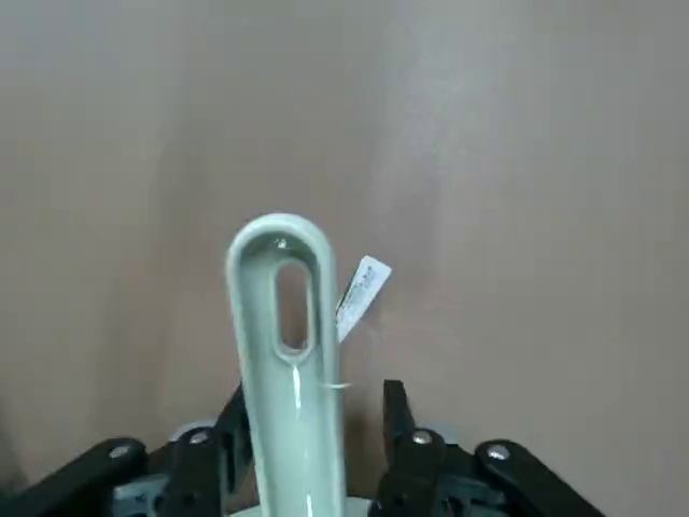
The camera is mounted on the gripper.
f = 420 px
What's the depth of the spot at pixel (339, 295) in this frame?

211 millimetres

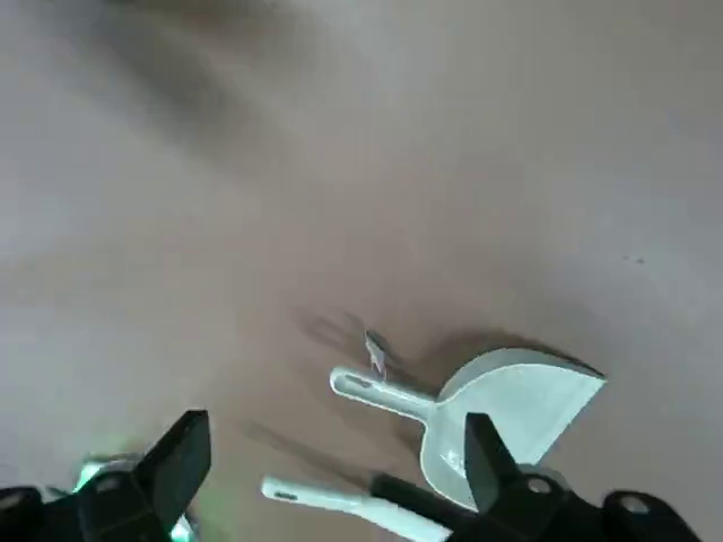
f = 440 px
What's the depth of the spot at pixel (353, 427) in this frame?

579 millimetres

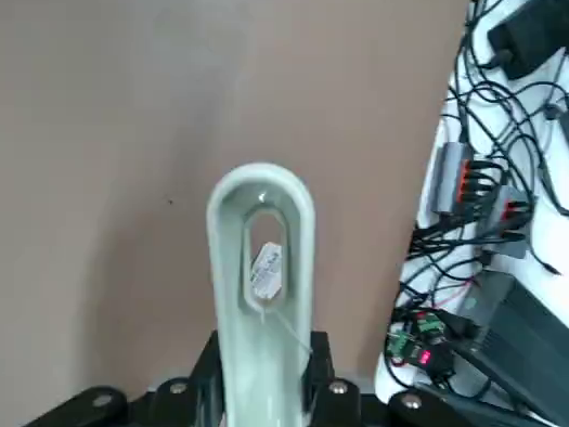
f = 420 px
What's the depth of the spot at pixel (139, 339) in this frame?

410 millimetres

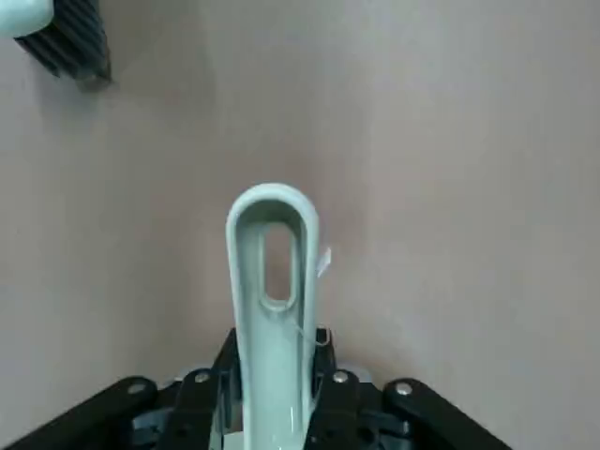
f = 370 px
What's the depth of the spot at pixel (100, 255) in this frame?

245 millimetres

